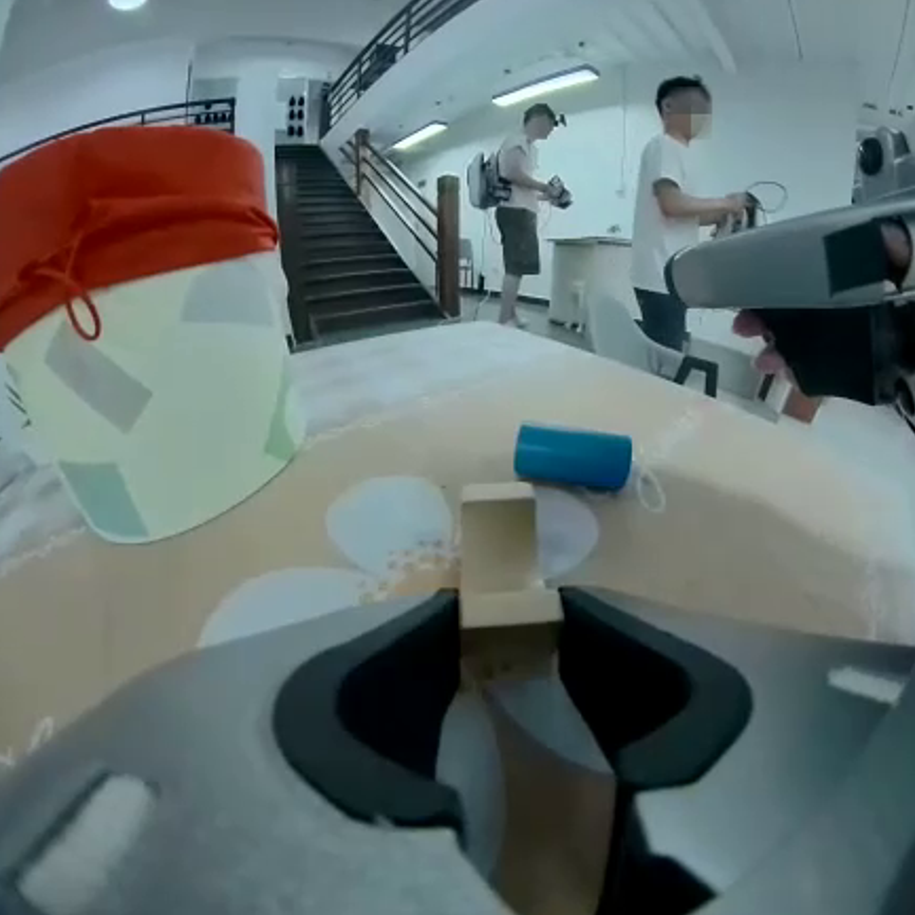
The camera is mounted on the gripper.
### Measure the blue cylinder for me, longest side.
About 2.5 inches.

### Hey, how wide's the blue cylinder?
About 1.3 inches.

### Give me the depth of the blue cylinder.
About 6.4 inches.

